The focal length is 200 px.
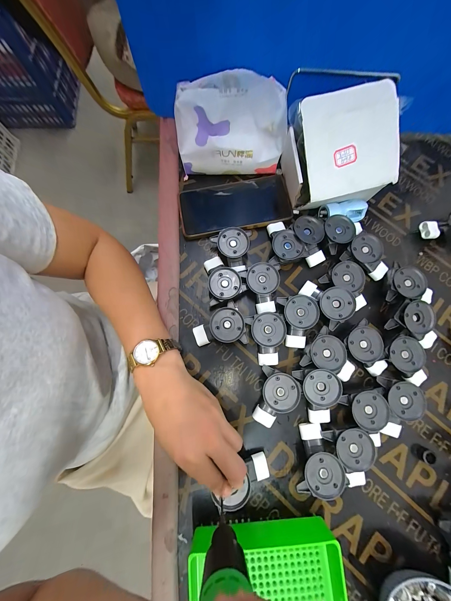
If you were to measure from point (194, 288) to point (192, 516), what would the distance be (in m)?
0.272

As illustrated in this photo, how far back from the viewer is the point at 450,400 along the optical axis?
26.5 centimetres

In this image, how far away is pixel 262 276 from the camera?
0.882 feet

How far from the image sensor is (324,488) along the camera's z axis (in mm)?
221

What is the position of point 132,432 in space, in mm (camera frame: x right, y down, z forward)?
(-191, 273, 420)

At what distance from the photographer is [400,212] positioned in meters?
0.324

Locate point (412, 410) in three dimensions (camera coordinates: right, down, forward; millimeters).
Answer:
(218, 128, 238)

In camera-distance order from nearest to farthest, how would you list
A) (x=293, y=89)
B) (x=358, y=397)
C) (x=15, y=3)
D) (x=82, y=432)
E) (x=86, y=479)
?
(x=358, y=397) → (x=82, y=432) → (x=293, y=89) → (x=86, y=479) → (x=15, y=3)

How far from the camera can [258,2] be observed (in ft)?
0.508

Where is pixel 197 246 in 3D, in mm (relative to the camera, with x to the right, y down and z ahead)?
(-41, -80, 304)

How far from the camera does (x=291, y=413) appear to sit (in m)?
0.260

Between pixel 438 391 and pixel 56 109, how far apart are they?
181.3cm

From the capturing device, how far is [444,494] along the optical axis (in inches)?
9.61

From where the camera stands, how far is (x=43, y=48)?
89.7cm

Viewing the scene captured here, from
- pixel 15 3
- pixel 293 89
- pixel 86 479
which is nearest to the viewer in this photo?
pixel 293 89

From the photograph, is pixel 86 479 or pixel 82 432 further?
pixel 86 479

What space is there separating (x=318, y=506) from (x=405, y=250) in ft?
1.194

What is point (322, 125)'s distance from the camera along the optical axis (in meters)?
0.239

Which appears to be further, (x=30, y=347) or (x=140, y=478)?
(x=140, y=478)

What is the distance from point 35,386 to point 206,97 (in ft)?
1.164

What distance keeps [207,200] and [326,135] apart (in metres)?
0.237

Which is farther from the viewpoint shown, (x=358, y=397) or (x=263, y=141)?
(x=263, y=141)

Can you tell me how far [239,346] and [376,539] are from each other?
0.265 m
